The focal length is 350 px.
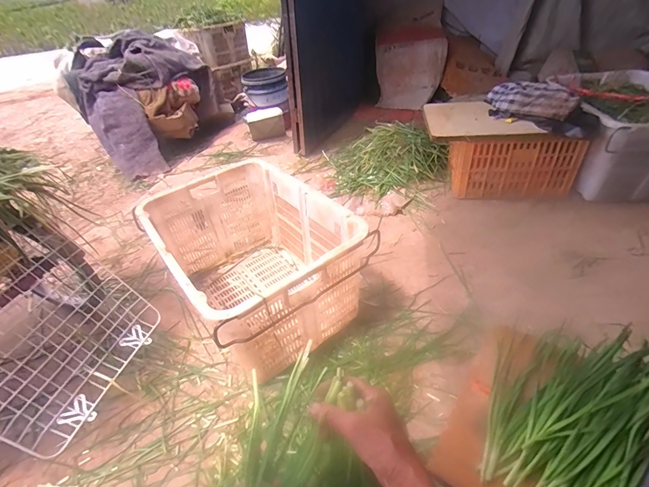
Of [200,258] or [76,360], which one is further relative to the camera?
[200,258]

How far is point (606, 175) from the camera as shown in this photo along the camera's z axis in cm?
154.6

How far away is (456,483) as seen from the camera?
1.784 ft

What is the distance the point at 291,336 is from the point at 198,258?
0.70 m

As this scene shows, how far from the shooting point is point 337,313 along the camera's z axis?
1.10m

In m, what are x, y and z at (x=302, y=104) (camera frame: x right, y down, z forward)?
(-0.140, -0.885, 2.223)

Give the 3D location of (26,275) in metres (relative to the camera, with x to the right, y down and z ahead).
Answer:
(-0.781, 0.083, 0.915)

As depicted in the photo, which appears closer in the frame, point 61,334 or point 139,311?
point 61,334

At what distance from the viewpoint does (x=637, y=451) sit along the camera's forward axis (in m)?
0.54

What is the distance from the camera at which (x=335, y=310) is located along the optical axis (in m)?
1.07

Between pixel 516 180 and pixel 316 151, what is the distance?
1.24 m

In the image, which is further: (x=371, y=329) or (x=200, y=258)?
(x=200, y=258)

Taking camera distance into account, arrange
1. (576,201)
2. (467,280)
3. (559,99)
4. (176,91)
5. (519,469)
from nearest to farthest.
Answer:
1. (519,469)
2. (467,280)
3. (559,99)
4. (576,201)
5. (176,91)

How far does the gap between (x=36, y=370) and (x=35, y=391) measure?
0.05m

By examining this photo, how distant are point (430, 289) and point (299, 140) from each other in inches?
57.02

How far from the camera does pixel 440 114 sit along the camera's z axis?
1.70 m

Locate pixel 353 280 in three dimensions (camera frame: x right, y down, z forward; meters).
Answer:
(0.084, 0.110, 1.030)

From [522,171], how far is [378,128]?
880 millimetres

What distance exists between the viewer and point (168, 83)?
2.45 m

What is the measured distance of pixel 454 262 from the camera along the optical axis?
140.7 centimetres

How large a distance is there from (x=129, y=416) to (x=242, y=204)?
870 mm

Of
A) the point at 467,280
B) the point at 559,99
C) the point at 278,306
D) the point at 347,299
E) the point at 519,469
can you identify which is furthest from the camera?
the point at 559,99

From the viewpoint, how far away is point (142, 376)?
1099mm
